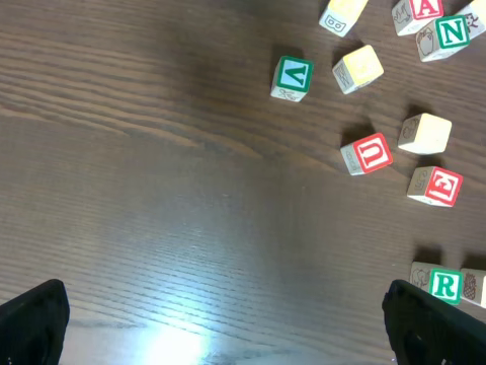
The lateral and vertical move bringing the gripper in line with the yellow block near 360,60 is 13 cm right and 4 cm up.
Moving straight along its axis, the tool tip reaches the level of the yellow block near 360,60 after 25 cm.
